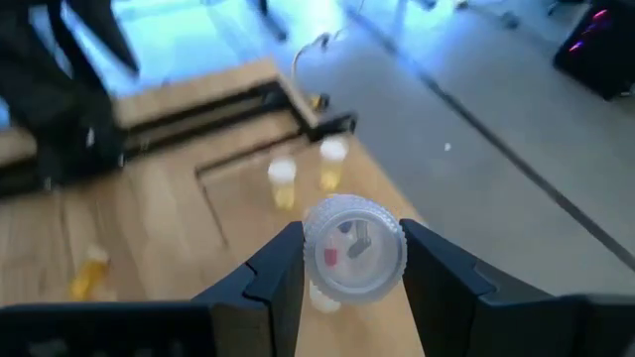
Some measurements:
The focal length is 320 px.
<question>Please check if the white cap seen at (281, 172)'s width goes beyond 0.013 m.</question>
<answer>yes</answer>
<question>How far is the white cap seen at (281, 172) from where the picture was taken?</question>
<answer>0.31 m</answer>
